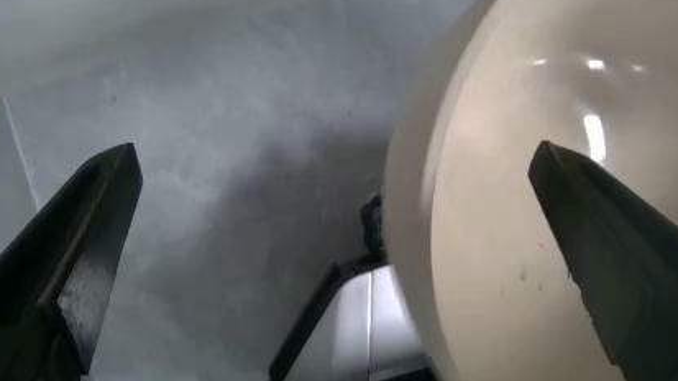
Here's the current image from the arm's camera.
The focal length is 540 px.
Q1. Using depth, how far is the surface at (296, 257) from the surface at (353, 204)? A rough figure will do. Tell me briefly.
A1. About 10 centimetres, straight-line.

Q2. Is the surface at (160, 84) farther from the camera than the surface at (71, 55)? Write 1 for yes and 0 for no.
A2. 1

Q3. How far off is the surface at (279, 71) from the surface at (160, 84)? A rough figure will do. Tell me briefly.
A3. approx 15 centimetres

